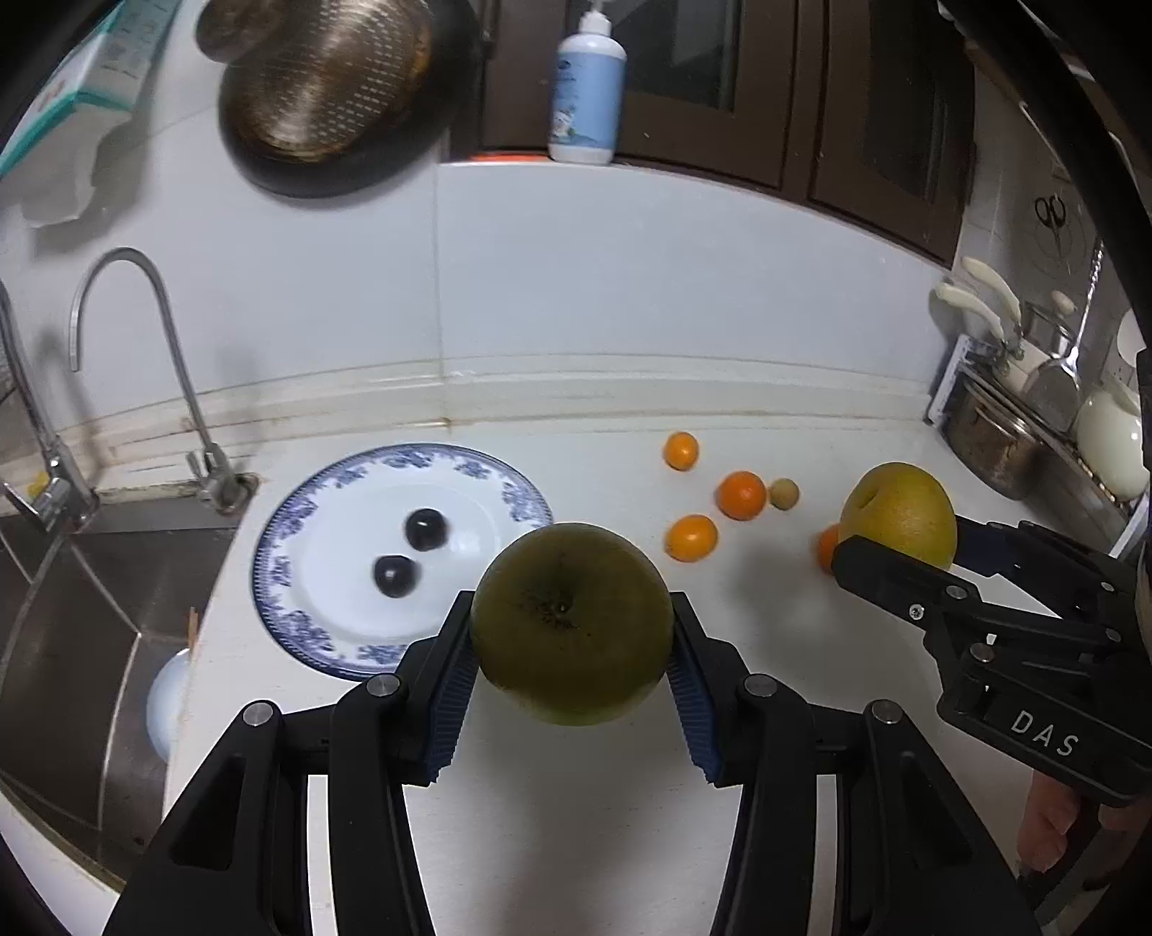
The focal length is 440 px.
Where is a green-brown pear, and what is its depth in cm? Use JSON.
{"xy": [573, 623], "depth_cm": 8.6}
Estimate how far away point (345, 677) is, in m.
0.20
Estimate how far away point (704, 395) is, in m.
0.46
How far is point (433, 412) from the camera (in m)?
0.41
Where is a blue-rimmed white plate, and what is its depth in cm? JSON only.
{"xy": [303, 497], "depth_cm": 30.9}
